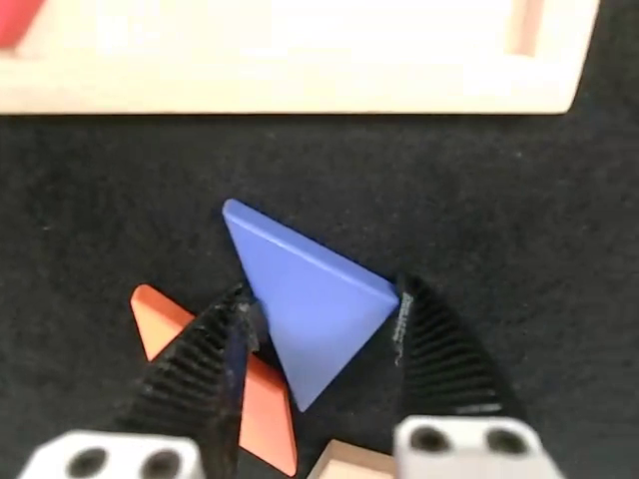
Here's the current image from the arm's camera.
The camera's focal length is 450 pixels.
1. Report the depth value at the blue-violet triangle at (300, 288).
4.5 inches.
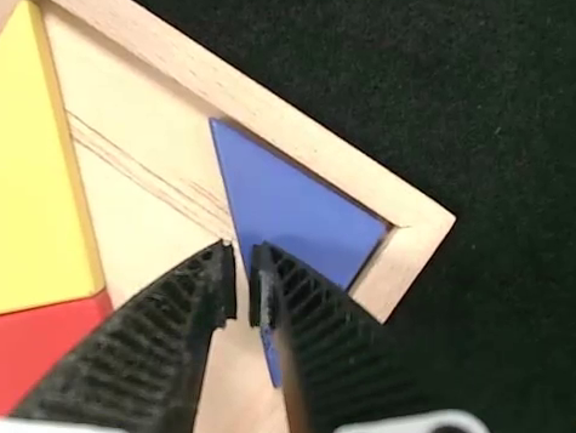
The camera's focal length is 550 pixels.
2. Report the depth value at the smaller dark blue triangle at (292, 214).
5.3 inches.
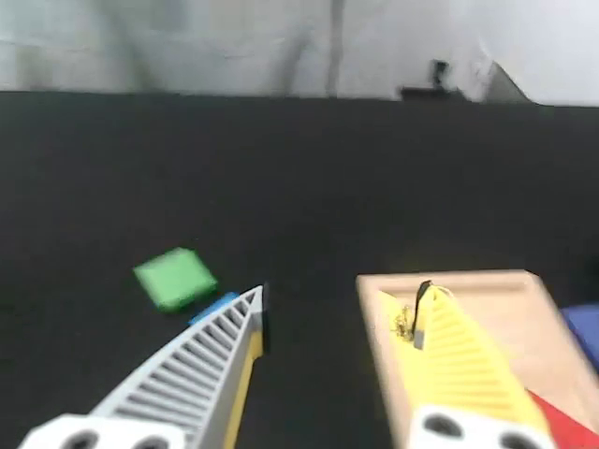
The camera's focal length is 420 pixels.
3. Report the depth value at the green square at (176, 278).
10.7 inches.
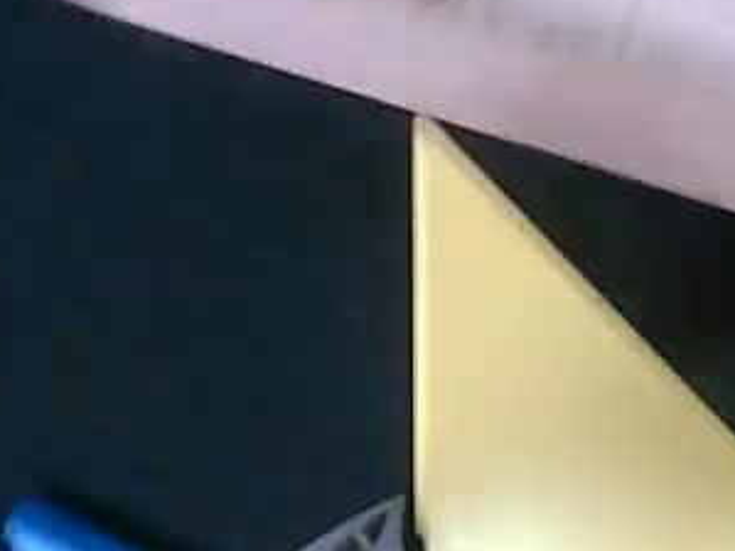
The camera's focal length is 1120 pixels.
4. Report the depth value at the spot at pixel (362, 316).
6.3 inches.
